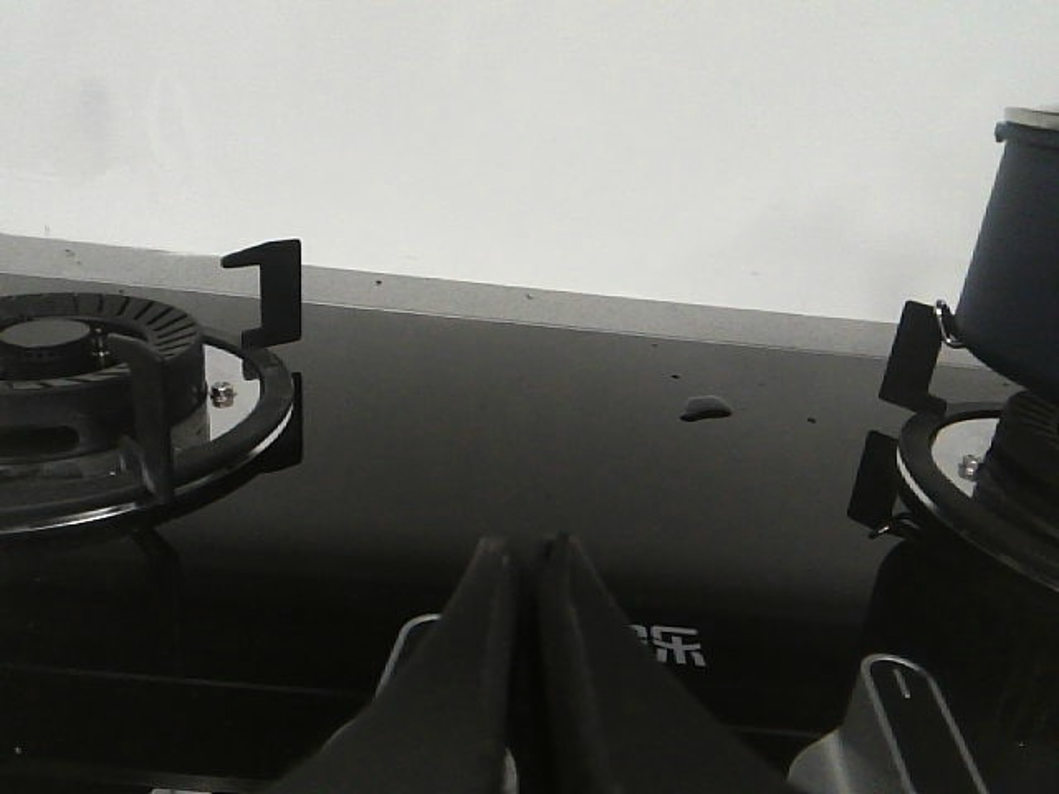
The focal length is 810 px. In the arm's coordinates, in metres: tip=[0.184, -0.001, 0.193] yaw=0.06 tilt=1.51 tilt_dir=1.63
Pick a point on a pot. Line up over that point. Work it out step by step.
Pot: pixel (1013, 247)
Going straight down, the gripper lands: below the image
Offset right in the image ~ 0.172 m
Offset up in the image ~ 0.188 m
Image right, in the arm's axes = (cos(yaw), sin(yaw)) = (cos(0.06), sin(0.06)) = (0.998, 0.060)
Image up, in the arm's axes = (-sin(yaw), cos(yaw)) = (-0.060, 0.998)
Move = offset right * image right + offset up * image up = 0.172 * (0.998, 0.060) + 0.188 * (-0.060, 0.998) = (0.160, 0.198) m
Target = tip + move = (0.184, -0.001) + (0.160, 0.198) = (0.344, 0.197) m
Distance to move = sqrt(0.160**2 + 0.198**2) = 0.255 m
Already lined up (within 0.02 m)? 0.255 >= 0.02, so no
